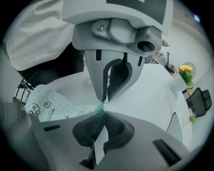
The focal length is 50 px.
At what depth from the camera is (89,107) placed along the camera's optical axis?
0.11 m

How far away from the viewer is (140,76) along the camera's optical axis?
18.7 centimetres

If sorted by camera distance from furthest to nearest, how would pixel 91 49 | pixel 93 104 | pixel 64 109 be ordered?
pixel 93 104, pixel 64 109, pixel 91 49

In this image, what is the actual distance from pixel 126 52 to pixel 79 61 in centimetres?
22.2

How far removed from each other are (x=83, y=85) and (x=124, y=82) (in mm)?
115

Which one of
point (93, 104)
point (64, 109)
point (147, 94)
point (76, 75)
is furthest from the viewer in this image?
point (76, 75)

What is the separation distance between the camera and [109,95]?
0.380 feet

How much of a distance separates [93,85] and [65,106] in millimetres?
77

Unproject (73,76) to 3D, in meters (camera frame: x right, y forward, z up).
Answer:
(-0.115, 0.162, 0.036)

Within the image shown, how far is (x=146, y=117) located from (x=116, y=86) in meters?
0.12

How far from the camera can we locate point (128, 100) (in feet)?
0.43

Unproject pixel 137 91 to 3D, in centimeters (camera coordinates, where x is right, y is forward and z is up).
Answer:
(10.0, 14.7, -1.7)

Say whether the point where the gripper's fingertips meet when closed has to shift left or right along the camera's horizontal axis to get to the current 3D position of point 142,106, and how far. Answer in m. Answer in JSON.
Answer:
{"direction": "right", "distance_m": 0.113}

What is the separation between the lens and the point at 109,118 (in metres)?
0.07

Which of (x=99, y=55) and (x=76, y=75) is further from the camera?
(x=76, y=75)

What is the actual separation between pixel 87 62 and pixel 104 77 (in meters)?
0.04

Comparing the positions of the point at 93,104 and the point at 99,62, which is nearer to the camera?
the point at 99,62

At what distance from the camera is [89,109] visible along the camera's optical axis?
0.353ft

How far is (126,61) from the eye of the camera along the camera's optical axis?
7.9 centimetres

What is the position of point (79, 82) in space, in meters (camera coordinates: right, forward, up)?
(-0.084, 0.149, 0.013)

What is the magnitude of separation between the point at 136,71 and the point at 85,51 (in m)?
0.10

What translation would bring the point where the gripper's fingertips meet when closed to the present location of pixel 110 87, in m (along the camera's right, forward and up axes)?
(0.018, 0.012, 0.050)

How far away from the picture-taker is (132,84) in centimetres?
10.7

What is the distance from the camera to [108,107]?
4.56 inches

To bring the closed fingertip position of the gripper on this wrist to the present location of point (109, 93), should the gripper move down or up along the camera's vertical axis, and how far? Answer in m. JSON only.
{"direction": "up", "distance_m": 0.036}

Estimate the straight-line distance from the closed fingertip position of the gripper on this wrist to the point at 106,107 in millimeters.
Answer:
13
